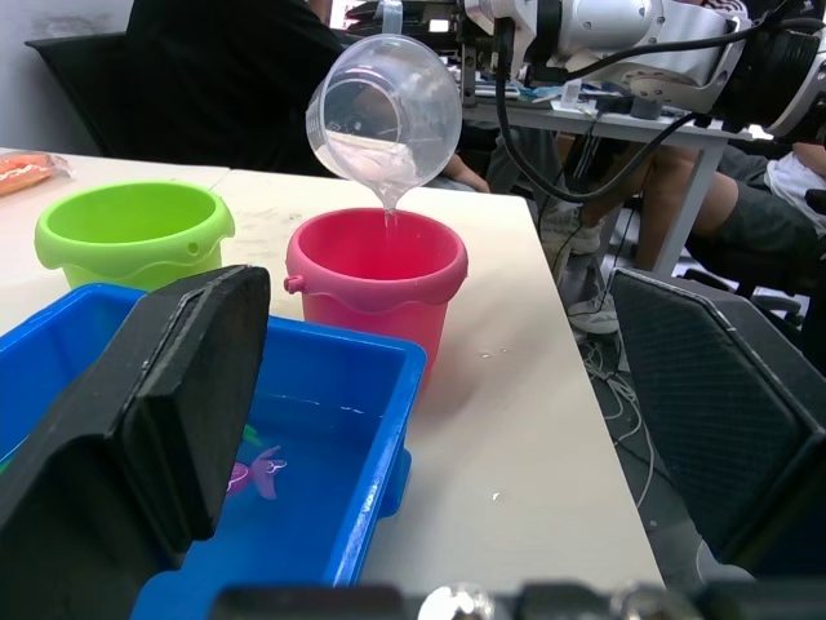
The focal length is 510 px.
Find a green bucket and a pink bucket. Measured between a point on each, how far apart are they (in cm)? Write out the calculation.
Green bucket: at (156, 218), depth ≈ 38.0 cm
Pink bucket: at (351, 258), depth ≈ 36.5 cm
Difference in the image plane ≈ 15.1 cm
Depth difference = 38.0 - 36.5 = 1.5 cm
Straight-line distance = √(difference in the image plane² + depth difference²) = √(15.1² + 1.5²) = 15.2 cm
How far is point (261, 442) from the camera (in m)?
0.28
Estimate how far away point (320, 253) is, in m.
0.35
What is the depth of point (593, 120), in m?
1.09
